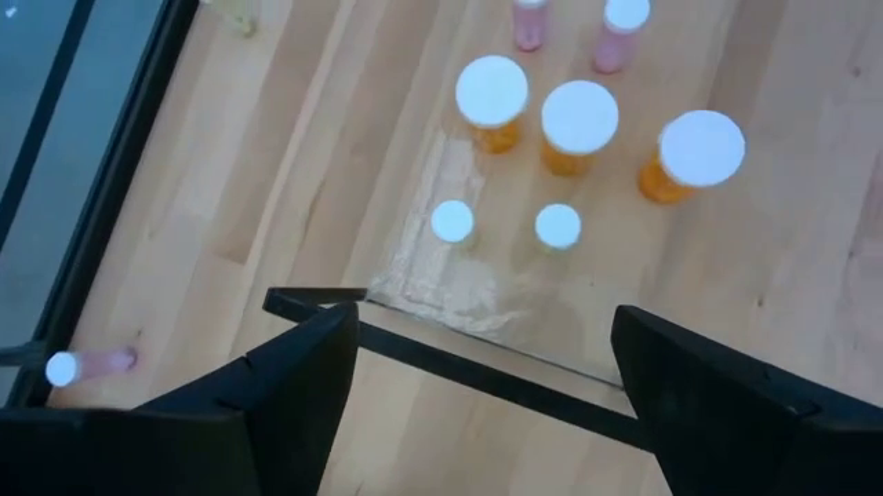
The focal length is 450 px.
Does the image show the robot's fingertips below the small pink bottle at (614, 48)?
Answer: Yes
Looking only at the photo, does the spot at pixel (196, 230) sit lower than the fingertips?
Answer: No
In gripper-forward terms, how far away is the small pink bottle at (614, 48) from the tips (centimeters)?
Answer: Around 23.8 cm
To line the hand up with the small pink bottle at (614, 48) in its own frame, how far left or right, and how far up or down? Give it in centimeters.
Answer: Right 10.5 cm; up 8.3 cm
